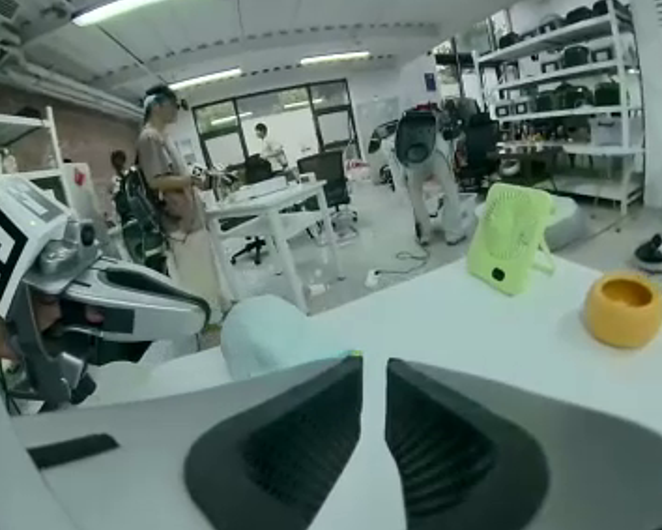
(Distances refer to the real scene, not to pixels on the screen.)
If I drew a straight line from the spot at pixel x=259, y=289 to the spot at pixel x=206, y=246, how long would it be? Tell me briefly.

Around 3 ft.

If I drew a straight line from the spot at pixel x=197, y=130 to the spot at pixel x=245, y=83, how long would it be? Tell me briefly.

Around 4 ft.

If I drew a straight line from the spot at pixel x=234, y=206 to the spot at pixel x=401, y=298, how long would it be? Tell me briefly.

Around 5 ft.

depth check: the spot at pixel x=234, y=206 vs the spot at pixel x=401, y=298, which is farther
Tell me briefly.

the spot at pixel x=234, y=206

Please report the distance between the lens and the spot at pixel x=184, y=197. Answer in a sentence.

I'd estimate 5 ft.

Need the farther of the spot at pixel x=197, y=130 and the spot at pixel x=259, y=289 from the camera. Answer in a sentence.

It would be the spot at pixel x=197, y=130.

